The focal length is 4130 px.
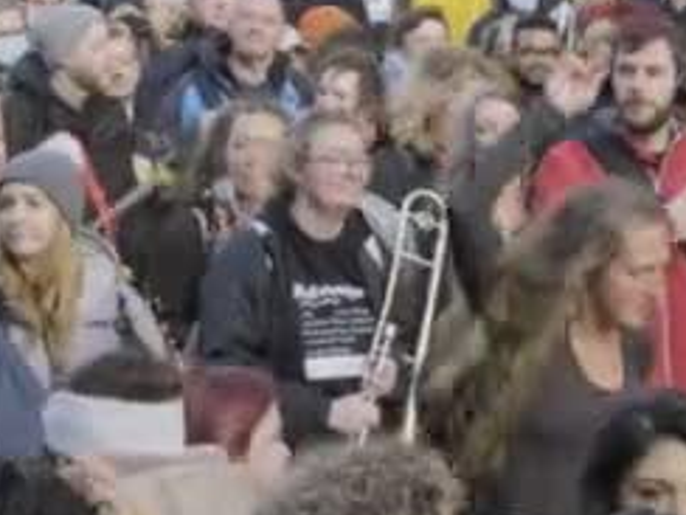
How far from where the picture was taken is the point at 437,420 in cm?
746

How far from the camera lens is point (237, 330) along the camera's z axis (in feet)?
29.6

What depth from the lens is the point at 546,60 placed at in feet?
46.7

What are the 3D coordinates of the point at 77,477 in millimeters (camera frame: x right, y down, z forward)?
(-340, 281, 5294)

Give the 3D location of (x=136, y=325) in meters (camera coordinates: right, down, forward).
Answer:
(-0.45, 0.15, 8.91)

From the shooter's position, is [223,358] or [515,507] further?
[223,358]

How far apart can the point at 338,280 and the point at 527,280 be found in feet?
6.17

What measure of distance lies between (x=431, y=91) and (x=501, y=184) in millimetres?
1823

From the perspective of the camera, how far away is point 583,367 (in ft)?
24.1

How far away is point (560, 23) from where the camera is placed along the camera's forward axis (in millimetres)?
17342

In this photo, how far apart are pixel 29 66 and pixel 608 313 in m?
5.62

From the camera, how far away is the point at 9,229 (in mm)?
8399

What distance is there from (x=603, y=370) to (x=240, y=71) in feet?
21.3

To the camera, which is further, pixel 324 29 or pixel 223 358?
pixel 324 29

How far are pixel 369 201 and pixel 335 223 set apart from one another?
0.37 m

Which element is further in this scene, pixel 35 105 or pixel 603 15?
pixel 603 15

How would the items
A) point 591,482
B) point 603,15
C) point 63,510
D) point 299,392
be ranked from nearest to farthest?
point 63,510 → point 591,482 → point 299,392 → point 603,15

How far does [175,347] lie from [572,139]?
109cm

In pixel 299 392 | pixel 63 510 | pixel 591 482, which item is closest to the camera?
pixel 63 510

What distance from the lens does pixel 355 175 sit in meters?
9.28

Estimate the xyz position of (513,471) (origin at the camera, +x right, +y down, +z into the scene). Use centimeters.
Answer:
(29, 37, 712)

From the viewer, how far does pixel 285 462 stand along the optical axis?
22.2 ft

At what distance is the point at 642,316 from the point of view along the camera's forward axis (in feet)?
24.8
